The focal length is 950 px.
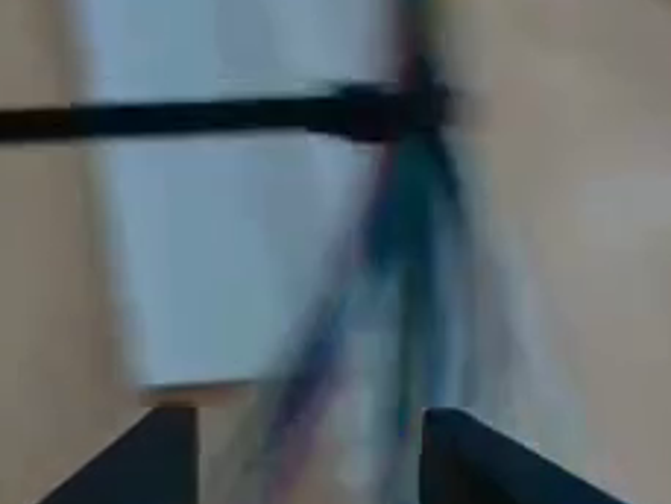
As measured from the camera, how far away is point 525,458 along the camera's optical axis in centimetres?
9.2

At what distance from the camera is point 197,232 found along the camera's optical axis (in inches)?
11.48

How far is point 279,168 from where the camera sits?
1.036ft

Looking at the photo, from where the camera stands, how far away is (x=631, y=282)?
34.5 cm

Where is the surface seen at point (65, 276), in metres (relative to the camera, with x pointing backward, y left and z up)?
(-0.274, 0.080, -0.007)

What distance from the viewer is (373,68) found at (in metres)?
0.36

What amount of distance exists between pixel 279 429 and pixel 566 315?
0.368ft

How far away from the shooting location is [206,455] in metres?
0.26

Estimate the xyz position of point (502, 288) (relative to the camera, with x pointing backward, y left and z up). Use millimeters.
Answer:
(-325, -54, -12)

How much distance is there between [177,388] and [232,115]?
3.96 inches

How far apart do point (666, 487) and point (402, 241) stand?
4.34 inches

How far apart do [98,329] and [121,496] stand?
0.644 ft

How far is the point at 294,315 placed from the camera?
28.9cm

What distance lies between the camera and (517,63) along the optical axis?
0.39 metres

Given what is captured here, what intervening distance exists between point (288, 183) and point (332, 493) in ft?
0.34

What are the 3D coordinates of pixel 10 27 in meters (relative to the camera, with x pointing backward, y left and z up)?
(-0.317, 0.111, 0.076)

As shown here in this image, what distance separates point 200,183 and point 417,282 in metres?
0.08

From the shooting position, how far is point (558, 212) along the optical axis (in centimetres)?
35.2
